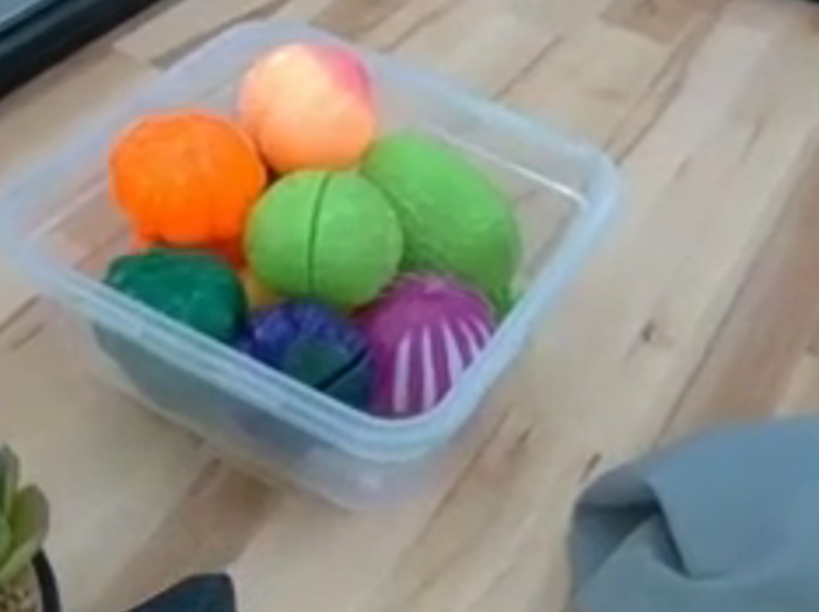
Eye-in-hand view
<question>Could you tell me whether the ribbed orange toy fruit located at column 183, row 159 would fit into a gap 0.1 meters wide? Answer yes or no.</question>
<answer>yes</answer>
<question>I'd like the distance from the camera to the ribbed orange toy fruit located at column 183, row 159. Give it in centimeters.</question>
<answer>37.5 centimeters</answer>
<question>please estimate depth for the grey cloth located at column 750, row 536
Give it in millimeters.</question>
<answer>335 millimeters</answer>
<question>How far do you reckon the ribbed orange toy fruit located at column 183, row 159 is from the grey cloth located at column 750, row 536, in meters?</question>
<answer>0.218 meters</answer>
